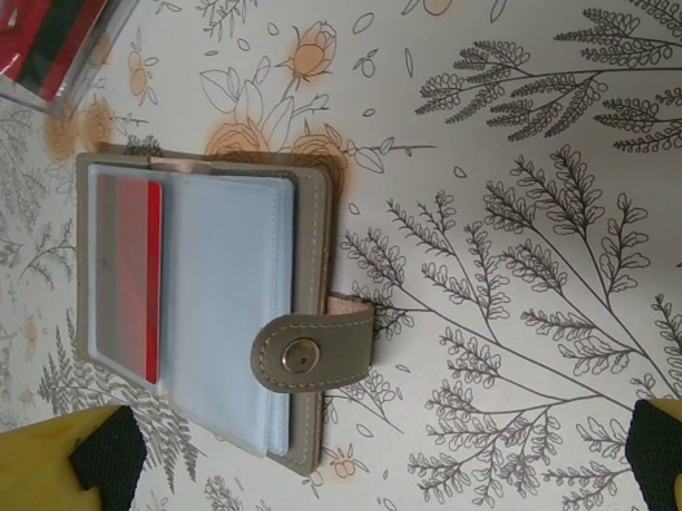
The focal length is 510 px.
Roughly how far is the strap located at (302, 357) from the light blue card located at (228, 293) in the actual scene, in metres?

Just about 0.056 m.

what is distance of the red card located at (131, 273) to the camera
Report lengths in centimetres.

Close to 21.7 cm.

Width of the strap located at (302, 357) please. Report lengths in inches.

0.8 in or so.

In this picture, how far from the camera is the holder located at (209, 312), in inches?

Depth: 7.3 in.

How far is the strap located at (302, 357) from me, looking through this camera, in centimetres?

Its depth is about 13.5 cm.

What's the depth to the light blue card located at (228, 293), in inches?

Somewhere near 7.1 in.

